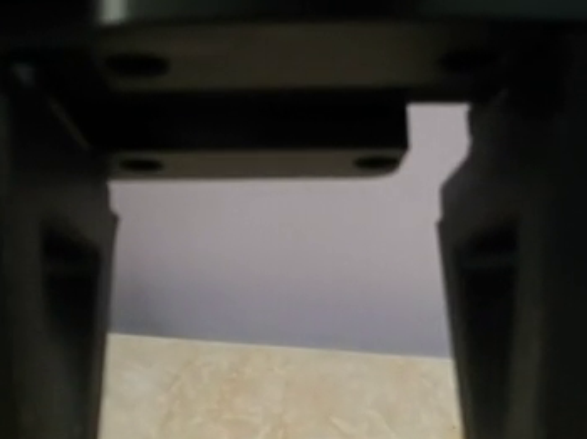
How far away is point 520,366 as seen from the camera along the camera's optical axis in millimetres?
102

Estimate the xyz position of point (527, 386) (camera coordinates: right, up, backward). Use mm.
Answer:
(28, -20, -100)

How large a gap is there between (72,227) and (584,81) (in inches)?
2.75

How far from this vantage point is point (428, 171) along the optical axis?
61.9cm

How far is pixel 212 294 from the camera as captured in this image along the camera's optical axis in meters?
0.688

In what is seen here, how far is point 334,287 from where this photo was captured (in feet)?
2.232

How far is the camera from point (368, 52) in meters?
0.093

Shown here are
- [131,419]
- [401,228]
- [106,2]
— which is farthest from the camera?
[401,228]

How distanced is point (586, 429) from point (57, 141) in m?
0.076

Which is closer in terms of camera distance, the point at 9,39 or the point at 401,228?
the point at 9,39

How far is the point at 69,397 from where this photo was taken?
0.383 ft

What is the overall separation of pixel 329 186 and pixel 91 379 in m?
0.507

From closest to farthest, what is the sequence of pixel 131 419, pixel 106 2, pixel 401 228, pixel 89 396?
pixel 106 2 < pixel 89 396 < pixel 131 419 < pixel 401 228

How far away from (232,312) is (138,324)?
8.1cm

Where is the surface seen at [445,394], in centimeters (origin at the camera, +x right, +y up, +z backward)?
(11.4, -13.1, -62.7)

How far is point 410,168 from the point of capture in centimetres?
61.9

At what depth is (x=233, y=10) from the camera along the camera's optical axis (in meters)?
0.085

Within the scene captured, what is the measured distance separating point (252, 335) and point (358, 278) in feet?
0.347

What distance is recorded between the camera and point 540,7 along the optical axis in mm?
85

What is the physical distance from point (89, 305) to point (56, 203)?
2.3 centimetres

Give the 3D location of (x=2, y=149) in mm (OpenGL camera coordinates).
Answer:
(-31, 8, -89)

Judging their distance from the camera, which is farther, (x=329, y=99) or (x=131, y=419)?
(x=131, y=419)

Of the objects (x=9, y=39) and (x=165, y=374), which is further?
(x=165, y=374)
